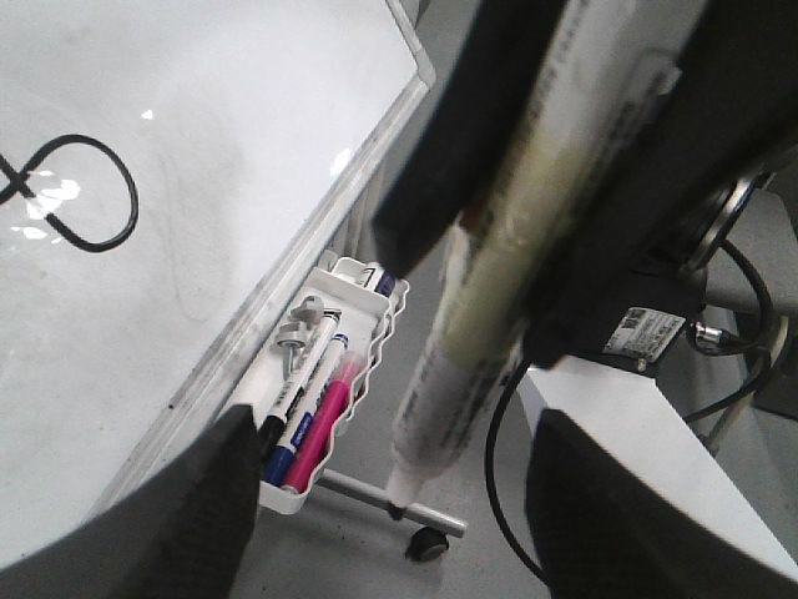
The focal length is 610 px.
**Question:** What lateral correction lines the TCP up with the whiteboard at (242, 111)?
**Answer:** Left 8.2cm

**Question:** To have my jaws aim straight at the whiteboard at (242, 111), which way in my camera view: up or down?
**Answer:** Up

**Question:** How far forward along the approach axis does the whiteboard at (242, 111) sit relative to the gripper's fingertips?
**Answer:** 24.9cm

